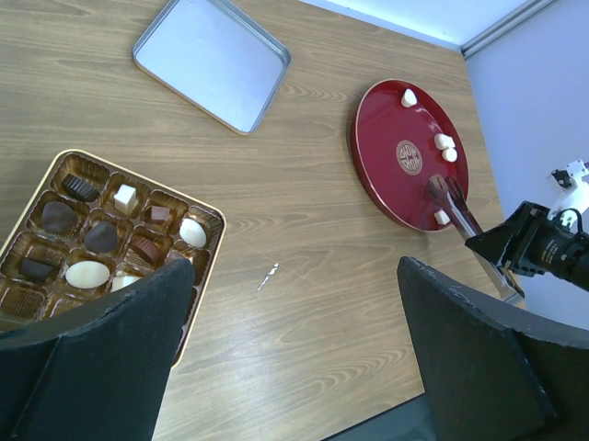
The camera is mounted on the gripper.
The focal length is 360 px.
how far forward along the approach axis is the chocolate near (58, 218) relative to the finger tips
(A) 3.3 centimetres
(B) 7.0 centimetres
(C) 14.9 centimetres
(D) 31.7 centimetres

C

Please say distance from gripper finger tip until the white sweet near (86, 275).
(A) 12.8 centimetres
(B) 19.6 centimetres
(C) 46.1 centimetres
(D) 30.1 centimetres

D

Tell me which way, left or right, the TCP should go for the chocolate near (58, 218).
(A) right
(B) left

B

